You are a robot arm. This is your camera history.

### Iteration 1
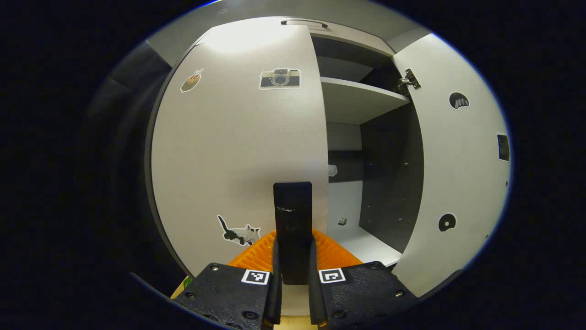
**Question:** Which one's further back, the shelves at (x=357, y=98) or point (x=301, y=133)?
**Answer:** the shelves at (x=357, y=98)

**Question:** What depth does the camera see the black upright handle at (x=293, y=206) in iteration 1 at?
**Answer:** 11.9 centimeters

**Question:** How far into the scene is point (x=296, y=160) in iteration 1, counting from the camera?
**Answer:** 15.3 centimeters


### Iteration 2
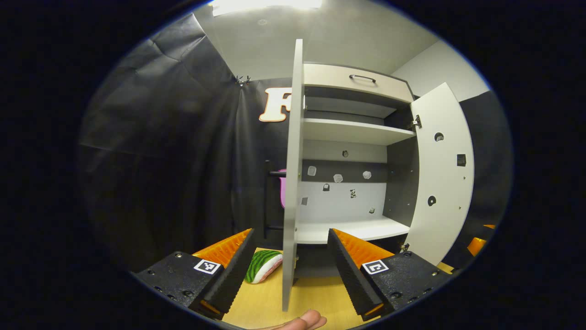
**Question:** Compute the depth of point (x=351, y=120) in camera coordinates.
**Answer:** 72.2 centimeters

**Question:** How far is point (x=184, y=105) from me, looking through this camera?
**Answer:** 40.2 centimeters

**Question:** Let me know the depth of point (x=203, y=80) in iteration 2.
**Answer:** 46.6 centimeters


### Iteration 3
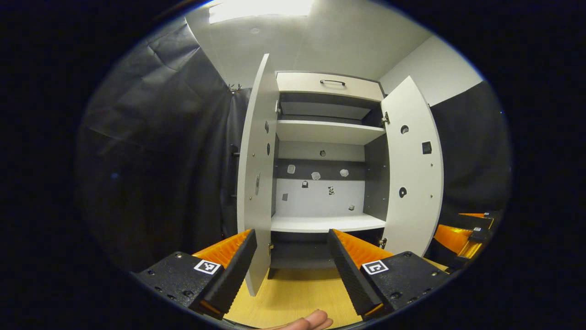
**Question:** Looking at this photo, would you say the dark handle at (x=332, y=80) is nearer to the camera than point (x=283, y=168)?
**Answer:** yes

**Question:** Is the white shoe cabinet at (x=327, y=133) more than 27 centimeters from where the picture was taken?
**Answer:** yes

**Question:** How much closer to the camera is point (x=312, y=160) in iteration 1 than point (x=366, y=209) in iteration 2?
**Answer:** 55.7 centimeters


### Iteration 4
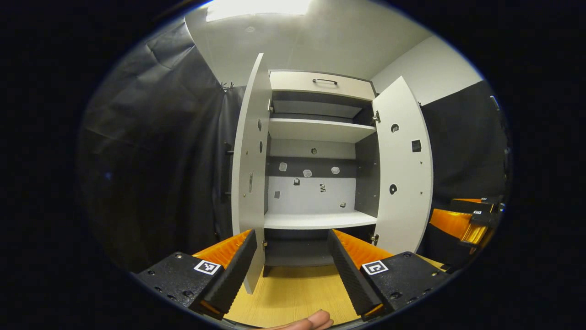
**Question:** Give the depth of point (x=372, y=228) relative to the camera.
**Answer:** 52.4 centimeters

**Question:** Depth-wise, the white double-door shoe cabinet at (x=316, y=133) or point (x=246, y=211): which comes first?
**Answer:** point (x=246, y=211)

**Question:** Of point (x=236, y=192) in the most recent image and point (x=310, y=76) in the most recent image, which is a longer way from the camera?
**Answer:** point (x=310, y=76) in the most recent image

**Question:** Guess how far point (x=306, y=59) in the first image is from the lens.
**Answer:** 15.0 centimeters

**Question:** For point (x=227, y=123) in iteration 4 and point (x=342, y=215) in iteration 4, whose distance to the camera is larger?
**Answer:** point (x=227, y=123) in iteration 4

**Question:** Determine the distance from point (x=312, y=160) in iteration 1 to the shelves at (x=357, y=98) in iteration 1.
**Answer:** 23.6 centimeters

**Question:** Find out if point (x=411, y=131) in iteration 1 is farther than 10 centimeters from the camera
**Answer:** yes

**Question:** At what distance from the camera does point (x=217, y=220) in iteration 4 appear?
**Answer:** 91.3 centimeters

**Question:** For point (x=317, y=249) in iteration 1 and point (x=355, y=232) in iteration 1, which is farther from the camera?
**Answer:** point (x=355, y=232) in iteration 1

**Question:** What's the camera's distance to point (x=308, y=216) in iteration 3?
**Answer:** 72.2 centimeters

